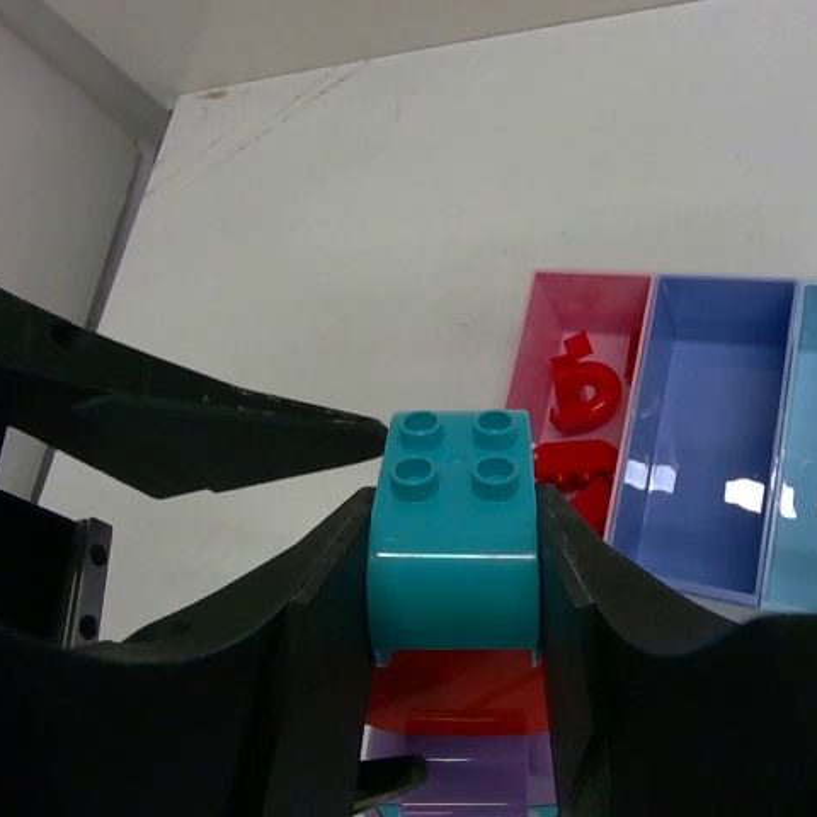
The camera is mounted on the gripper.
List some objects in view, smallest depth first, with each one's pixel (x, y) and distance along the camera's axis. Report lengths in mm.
- red plastic toy: [453, 691], 164 mm
- purple plastic bin: [468, 777], 169 mm
- blue plastic bin: [691, 504], 396 mm
- red plastic toy: [567, 465], 398 mm
- pink plastic bin: [610, 308], 419 mm
- red plastic toy: [588, 394], 438 mm
- red plastic toy: [577, 348], 449 mm

